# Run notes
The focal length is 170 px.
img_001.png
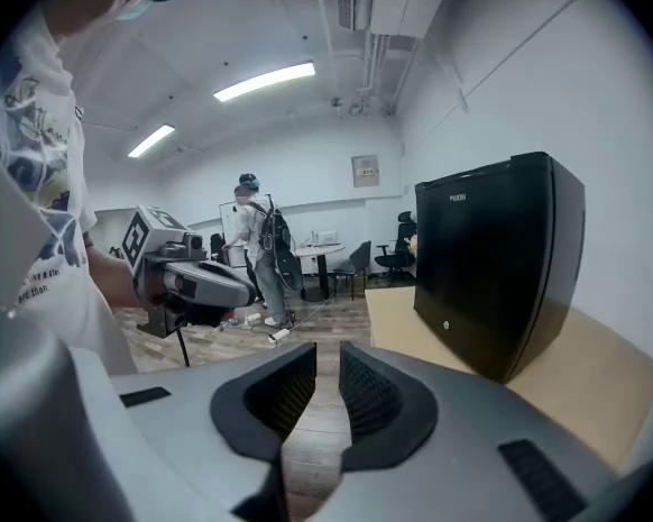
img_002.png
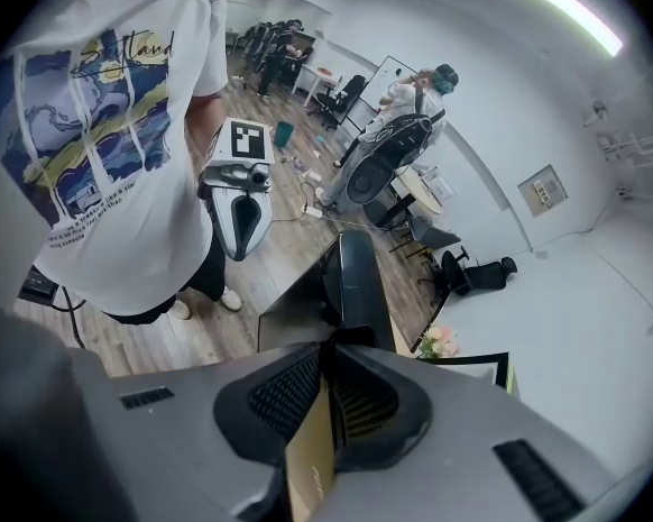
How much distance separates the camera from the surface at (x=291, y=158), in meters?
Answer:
Roughly 1.99 meters
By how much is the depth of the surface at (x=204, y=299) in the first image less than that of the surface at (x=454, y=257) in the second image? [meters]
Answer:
2.08 meters
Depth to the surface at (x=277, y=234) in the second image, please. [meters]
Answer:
Roughly 1.49 meters
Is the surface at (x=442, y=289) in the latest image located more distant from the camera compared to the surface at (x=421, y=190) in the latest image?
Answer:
Yes
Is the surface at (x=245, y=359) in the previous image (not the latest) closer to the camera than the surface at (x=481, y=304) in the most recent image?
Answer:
Yes
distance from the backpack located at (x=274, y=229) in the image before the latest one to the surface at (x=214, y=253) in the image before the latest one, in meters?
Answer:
Roughly 2.82 meters
